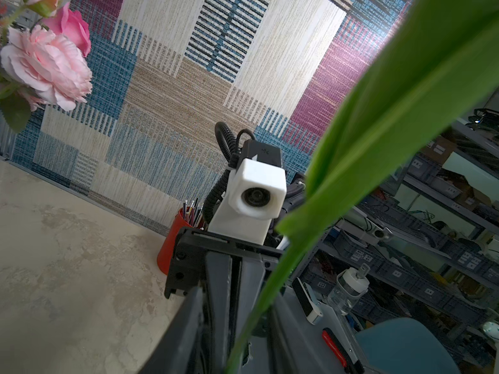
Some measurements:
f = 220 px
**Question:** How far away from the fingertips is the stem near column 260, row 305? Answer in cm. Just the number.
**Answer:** 1.2

